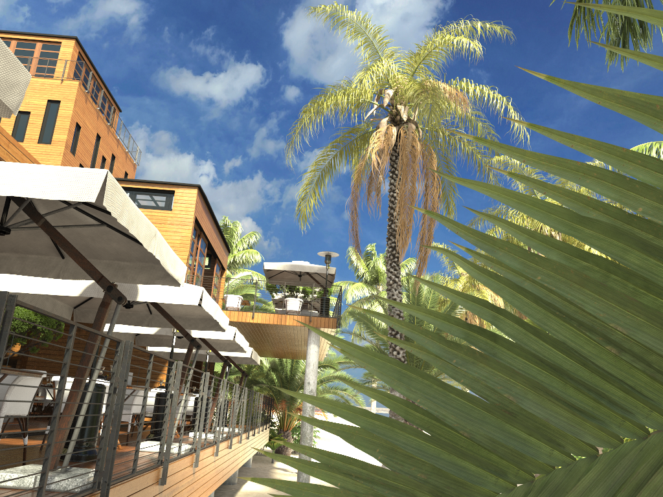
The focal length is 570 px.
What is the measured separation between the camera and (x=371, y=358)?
0.52m

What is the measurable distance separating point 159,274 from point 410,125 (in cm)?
1087

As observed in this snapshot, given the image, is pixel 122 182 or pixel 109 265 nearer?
pixel 109 265

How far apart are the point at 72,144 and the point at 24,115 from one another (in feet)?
8.03

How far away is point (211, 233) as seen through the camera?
2086 centimetres

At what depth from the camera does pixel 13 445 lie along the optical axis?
6565mm

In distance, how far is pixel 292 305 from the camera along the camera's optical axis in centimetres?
1869

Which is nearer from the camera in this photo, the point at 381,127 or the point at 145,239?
the point at 145,239

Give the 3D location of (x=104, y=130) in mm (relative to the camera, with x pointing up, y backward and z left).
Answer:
(5876, -31468, 12440)

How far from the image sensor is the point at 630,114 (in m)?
0.36

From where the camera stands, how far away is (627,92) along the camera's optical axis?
376mm

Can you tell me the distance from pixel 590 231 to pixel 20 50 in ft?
114

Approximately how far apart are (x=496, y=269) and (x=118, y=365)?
13.2 feet

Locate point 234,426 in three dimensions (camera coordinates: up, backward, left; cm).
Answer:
(-376, -1140, 192)

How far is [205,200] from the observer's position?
62.8 feet

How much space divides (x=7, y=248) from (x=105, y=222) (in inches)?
47.7

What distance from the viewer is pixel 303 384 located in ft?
96.4

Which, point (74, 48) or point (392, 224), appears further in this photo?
point (74, 48)

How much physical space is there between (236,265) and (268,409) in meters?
23.8

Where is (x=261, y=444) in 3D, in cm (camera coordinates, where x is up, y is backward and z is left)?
(-694, -1921, 235)

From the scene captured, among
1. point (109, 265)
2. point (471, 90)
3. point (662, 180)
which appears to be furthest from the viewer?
point (471, 90)

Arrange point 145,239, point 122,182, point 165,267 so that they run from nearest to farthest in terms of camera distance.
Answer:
point 145,239
point 165,267
point 122,182

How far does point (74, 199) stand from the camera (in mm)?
3298
